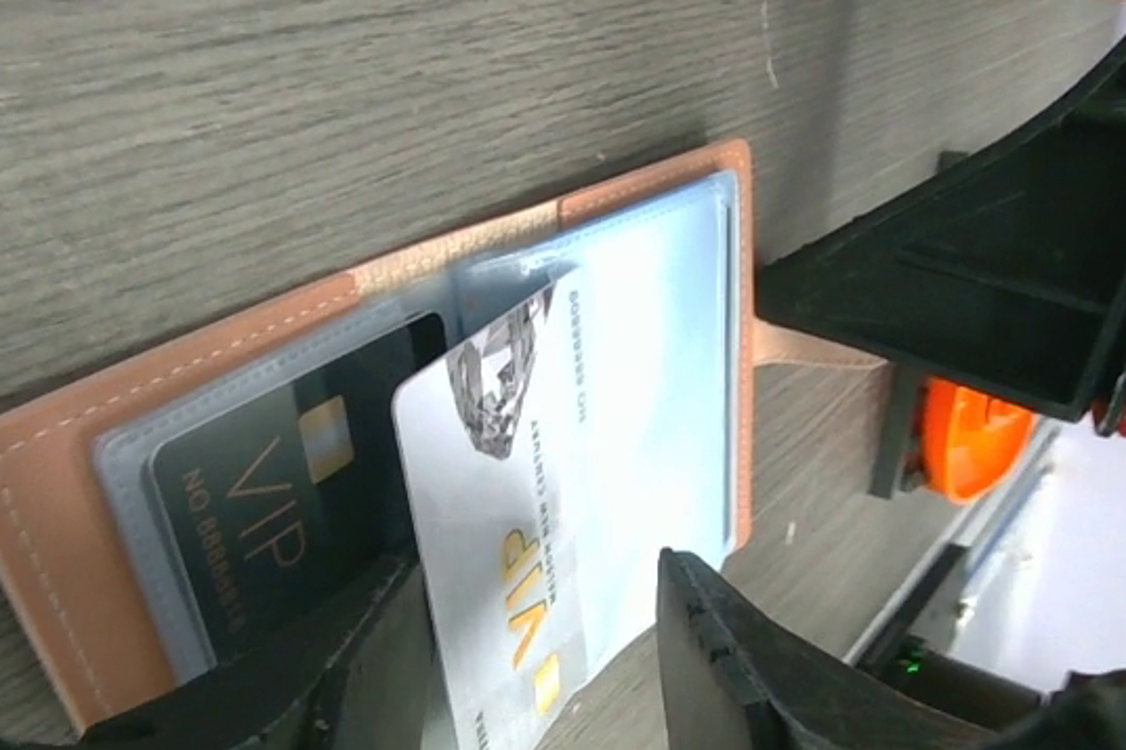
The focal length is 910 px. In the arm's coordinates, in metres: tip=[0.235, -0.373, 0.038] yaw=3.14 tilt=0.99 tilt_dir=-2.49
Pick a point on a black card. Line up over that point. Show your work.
Black card: at (280, 492)
Where the gripper would land: (481, 544)
Gap right in the picture ≈ -0.036 m
Gap up in the picture ≈ 0.020 m
Picture right, in the arm's axes = (cos(yaw), sin(yaw)) = (cos(3.14), sin(3.14)) = (-1.000, 0.002)
Picture up, in the arm's axes = (-sin(yaw), cos(yaw)) = (-0.002, -1.000)
Move = gap right * picture right + gap up * picture up = -0.036 * (-1.000, 0.002) + 0.020 * (-0.002, -1.000) = (0.036, -0.020) m
New position = tip + move = (0.235, -0.373) + (0.036, -0.020) = (0.271, -0.393) m
Distance to move = sqrt(0.036^2 + (-0.020)^2) = 0.041 m
Lined up already (within 0.02 m)? 0.041 >= 0.02, so no
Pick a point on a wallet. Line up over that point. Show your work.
Wallet: at (28, 461)
Where the gripper would land: (481, 544)
Gap right in the picture ≈ -0.066 m
Gap up in the picture ≈ 0.033 m
Picture right, in the arm's axes = (cos(yaw), sin(yaw)) = (cos(3.14), sin(3.14)) = (-1.000, 0.002)
Picture up, in the arm's axes = (-sin(yaw), cos(yaw)) = (-0.002, -1.000)
Move = gap right * picture right + gap up * picture up = -0.066 * (-1.000, 0.002) + 0.033 * (-0.002, -1.000) = (0.066, -0.033) m
New position = tip + move = (0.235, -0.373) + (0.066, -0.033) = (0.301, -0.406) m
Distance to move = sqrt(0.066^2 + (-0.033)^2) = 0.074 m
Lined up already (within 0.02 m)? 0.074 >= 0.02, so no
